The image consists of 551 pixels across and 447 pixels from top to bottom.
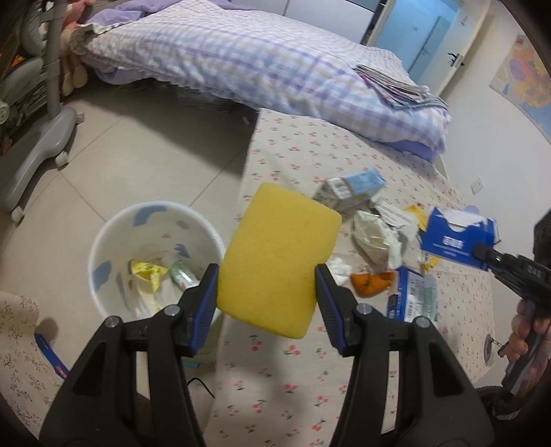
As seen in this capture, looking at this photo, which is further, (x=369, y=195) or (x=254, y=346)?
(x=369, y=195)

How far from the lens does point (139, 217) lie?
0.846 feet

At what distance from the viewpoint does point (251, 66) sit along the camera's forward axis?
0.45m

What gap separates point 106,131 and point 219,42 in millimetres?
623

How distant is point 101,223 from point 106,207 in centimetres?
5.8

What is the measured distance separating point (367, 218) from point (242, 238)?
0.21 meters

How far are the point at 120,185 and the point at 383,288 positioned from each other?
0.75 metres

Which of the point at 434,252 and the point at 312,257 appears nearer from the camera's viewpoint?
the point at 312,257

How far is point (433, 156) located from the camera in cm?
43.3

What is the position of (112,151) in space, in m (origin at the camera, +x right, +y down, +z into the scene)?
(-0.598, -0.251, 0.631)

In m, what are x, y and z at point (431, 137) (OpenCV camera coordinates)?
(0.385, -0.185, 0.360)

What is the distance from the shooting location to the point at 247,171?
0.32 meters

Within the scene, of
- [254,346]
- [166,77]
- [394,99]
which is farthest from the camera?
[166,77]

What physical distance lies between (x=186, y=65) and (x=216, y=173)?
0.38 meters

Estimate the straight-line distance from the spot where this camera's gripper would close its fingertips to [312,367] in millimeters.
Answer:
152

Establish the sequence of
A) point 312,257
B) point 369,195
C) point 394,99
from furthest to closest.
point 394,99
point 369,195
point 312,257

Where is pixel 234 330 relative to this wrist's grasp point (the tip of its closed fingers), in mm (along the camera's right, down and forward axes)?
(-35, 88, 72)

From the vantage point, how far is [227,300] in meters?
0.11

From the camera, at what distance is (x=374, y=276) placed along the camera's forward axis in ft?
0.80

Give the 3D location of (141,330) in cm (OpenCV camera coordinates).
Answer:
(-5.0, 4.5, 6.4)

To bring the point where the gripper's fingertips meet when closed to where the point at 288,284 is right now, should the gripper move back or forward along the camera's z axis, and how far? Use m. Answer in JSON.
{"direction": "back", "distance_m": 0.021}

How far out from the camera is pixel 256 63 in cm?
44.4

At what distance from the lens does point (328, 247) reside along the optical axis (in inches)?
4.79

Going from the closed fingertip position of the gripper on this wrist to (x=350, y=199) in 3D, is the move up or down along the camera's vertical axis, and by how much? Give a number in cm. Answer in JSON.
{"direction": "up", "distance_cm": 5.7}

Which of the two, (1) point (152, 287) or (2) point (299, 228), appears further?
(1) point (152, 287)

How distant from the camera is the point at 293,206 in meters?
0.13

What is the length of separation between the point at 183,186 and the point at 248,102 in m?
0.33
